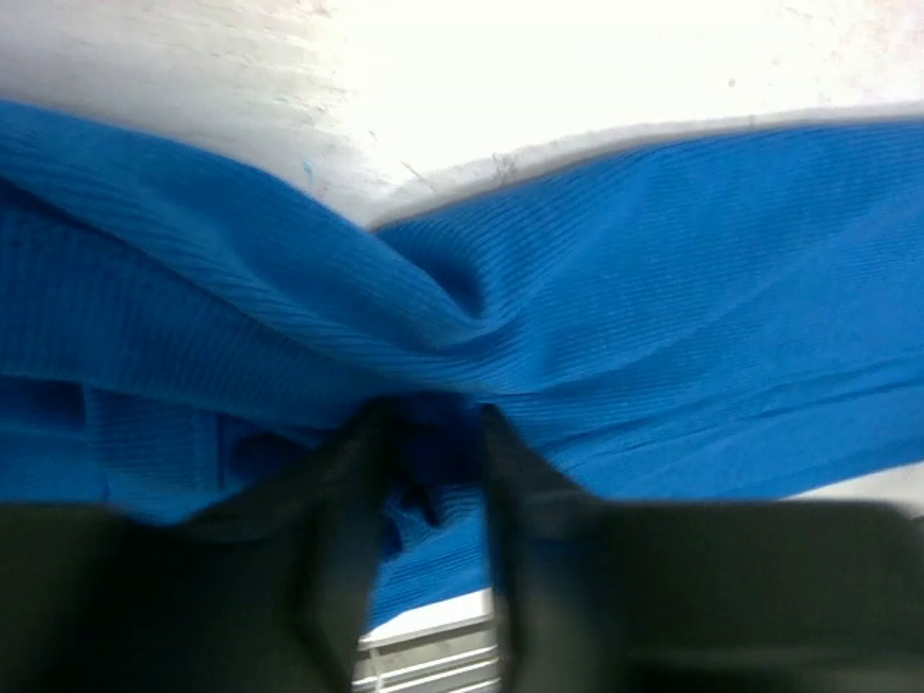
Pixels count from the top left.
Forward distance along the gripper's axis, fingertips to the cloth at pixel (687, 316)? Tell me briefly. Around 1.9 centimeters forward.
Left or right of the claw is the cloth at pixel (687, 316)? Tell me briefly. Right, no doubt.
